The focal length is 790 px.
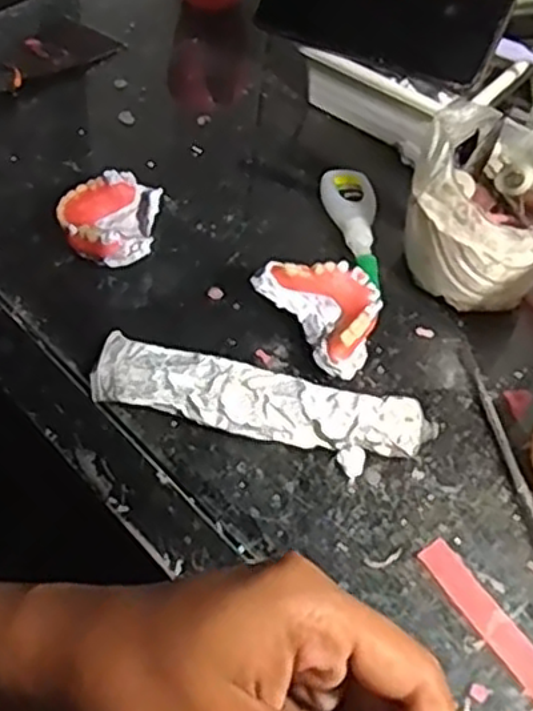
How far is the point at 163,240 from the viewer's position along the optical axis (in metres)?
0.509

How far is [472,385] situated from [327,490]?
110mm

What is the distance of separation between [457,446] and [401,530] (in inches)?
2.33

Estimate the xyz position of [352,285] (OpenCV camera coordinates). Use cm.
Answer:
(4.8, -4.3, 46.5)

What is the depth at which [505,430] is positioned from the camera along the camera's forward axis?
0.458 meters

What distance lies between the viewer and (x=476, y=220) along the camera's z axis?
0.454 meters

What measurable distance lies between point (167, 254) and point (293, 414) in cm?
14.4

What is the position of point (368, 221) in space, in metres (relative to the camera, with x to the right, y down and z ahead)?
(0.065, -0.089, 0.520)

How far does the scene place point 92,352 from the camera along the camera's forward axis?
1.485 feet

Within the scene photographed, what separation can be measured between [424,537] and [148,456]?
0.140 m

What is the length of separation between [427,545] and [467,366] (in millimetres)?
114

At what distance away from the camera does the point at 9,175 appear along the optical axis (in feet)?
1.732

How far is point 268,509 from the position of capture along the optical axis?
1.369ft

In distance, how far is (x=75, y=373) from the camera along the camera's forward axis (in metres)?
0.447

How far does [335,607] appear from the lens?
0.277m

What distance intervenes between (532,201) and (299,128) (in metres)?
0.222

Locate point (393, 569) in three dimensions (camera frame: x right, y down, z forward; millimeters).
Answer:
(56, 96, 409)

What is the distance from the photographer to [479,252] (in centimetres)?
45.2
